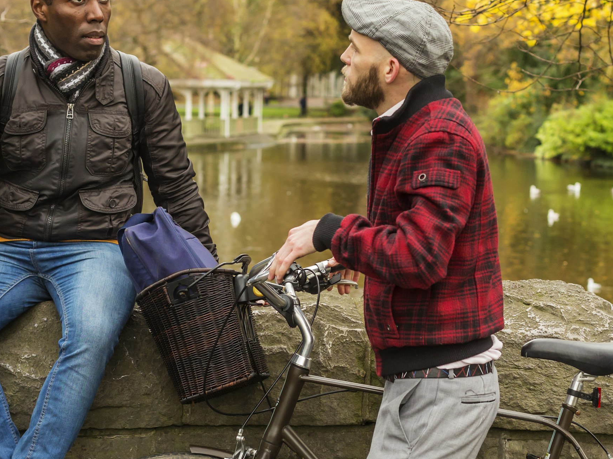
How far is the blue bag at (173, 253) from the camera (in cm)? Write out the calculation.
Opposite edges: (134, 287), (215, 259)
True size ≈ 21.8 cm
Size in the image = √((215 − 134)² + (287 − 259)²) = 86 px
Focal length ≈ 1130 px
Distance from the camera = focal length × true size ÷ size in the image = 1130 × 21.8 ÷ 86 = 286.4 cm
